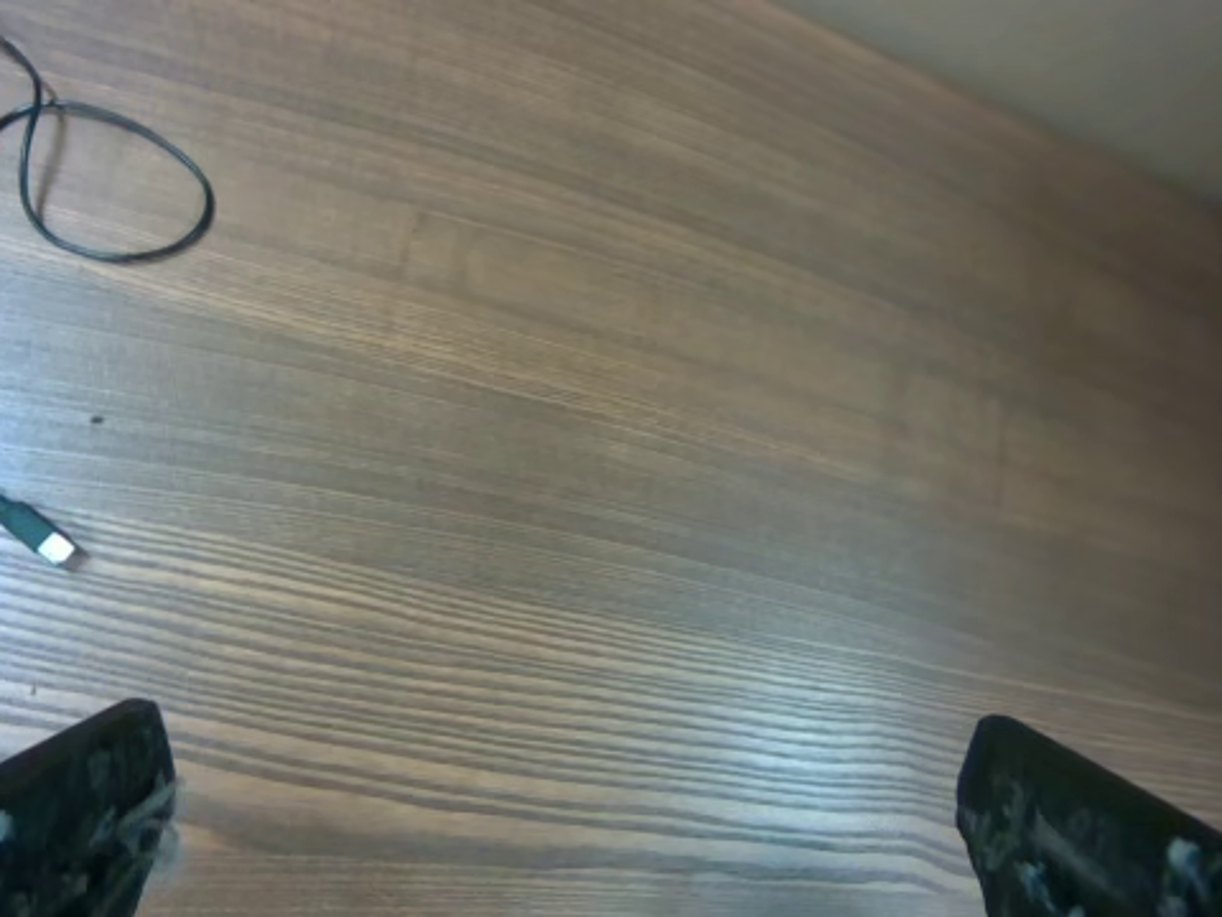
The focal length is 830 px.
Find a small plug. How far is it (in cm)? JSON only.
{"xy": [24, 520], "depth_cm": 39.7}
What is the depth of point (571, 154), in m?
0.563
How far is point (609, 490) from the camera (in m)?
0.518
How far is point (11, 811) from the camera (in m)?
0.069
